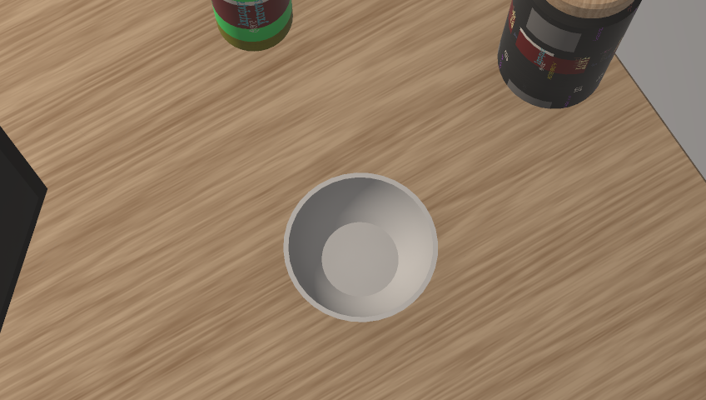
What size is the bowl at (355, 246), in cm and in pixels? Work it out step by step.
Actual size ~ 9.1 cm
Edge pixels: (284, 242), (437, 251)
Size in pixels = sqrt((437 - 284)**2 + (251 - 242)**2) = 153 px
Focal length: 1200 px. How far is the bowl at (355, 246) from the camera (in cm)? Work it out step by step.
Depth = focal length * actual size / size in pixels = 1200 * 9.1 / 153 = 71.4 cm
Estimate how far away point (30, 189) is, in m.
0.636
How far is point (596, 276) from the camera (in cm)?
74.4
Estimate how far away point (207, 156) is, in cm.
76.6
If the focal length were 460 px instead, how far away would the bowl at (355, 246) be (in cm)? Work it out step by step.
Depth = focal length * actual size / size in pixels = 460 * 9.1 / 153 = 27.4 cm
